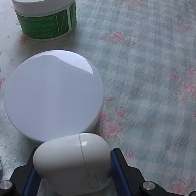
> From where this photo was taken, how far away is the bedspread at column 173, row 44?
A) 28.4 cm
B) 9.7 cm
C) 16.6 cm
C) 16.6 cm
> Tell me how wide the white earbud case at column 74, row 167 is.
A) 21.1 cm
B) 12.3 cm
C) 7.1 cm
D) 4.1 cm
D) 4.1 cm
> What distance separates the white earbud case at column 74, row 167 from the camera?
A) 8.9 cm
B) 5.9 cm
A) 8.9 cm
